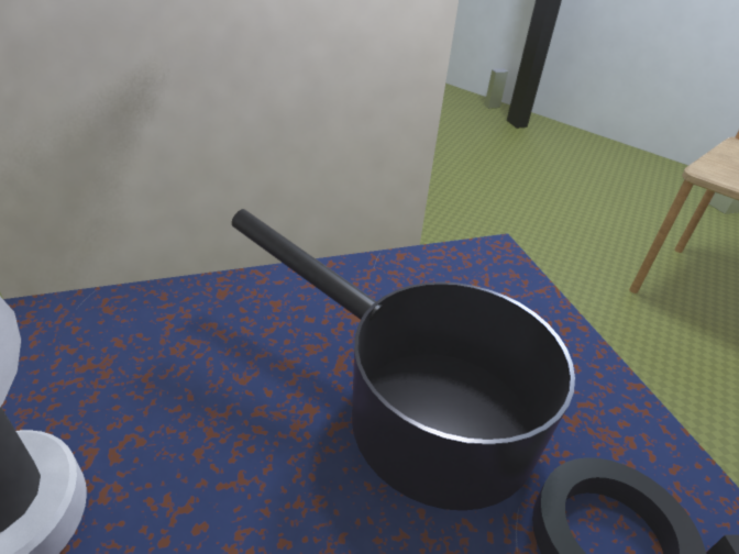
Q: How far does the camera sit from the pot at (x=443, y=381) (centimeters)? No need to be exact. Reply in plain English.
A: Roughly 51 cm.
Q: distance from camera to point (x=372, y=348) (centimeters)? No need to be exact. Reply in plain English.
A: 49 cm, roughly.
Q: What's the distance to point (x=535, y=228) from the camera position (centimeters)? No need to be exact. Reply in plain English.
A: Maybe 219 cm.
